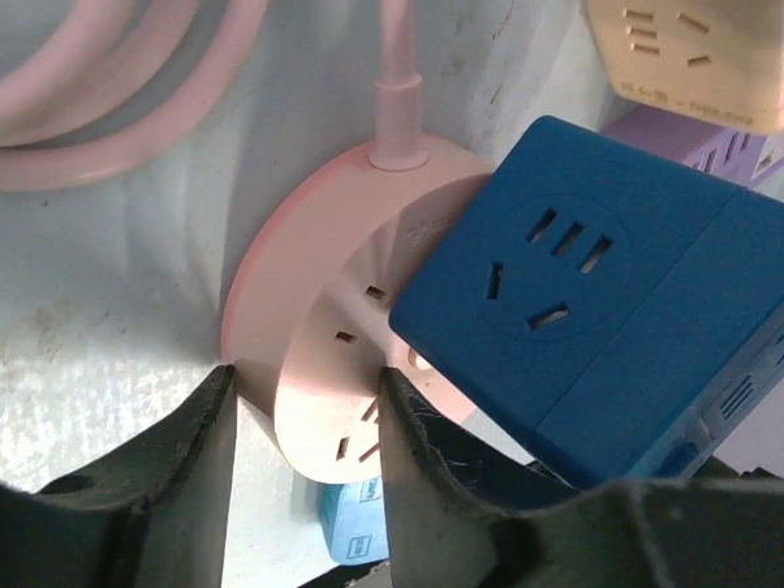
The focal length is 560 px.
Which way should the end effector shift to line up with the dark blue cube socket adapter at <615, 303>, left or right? right
